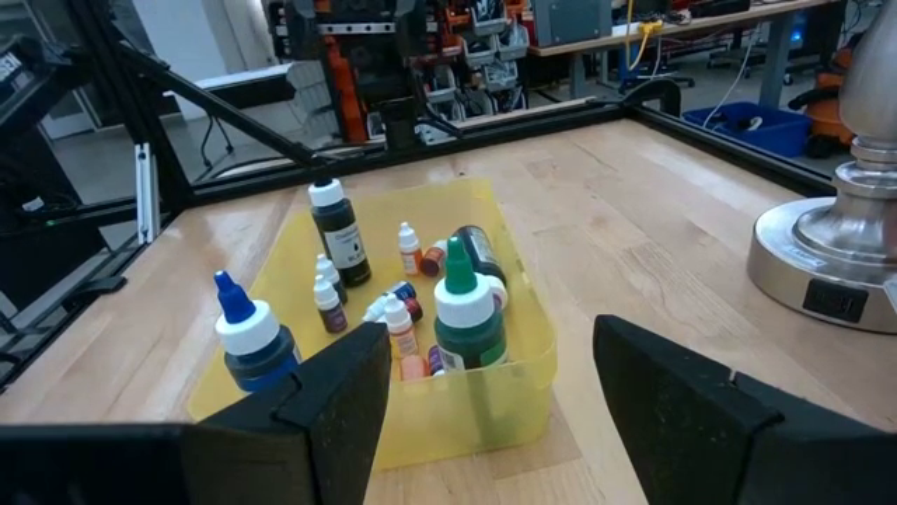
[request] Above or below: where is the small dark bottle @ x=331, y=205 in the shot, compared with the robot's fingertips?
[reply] Above
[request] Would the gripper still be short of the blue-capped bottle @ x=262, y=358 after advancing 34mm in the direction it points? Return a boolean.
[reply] True
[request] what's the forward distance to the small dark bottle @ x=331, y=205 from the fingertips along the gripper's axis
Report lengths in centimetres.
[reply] 26.2cm
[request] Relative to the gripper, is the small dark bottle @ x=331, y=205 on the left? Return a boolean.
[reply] True
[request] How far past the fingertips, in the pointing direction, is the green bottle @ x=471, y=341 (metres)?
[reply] 0.073m
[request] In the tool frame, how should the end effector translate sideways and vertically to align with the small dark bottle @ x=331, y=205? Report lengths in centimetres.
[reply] Left by 10.7cm and down by 3.6cm
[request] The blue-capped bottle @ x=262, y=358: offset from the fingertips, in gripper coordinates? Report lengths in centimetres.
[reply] Left by 9.7cm, down by 6.2cm and forward by 8.3cm
